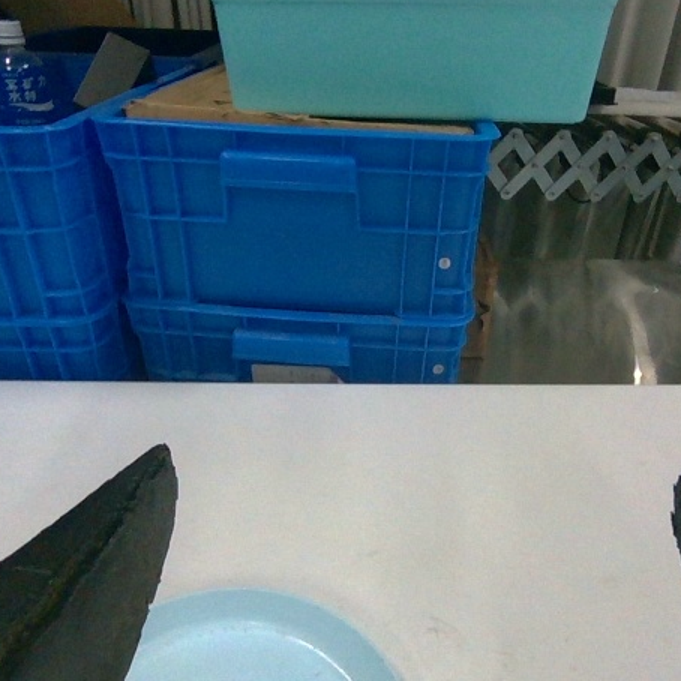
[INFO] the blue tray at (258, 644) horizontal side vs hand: left
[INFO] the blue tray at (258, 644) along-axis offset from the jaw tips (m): 0.11
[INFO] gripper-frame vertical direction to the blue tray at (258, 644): down
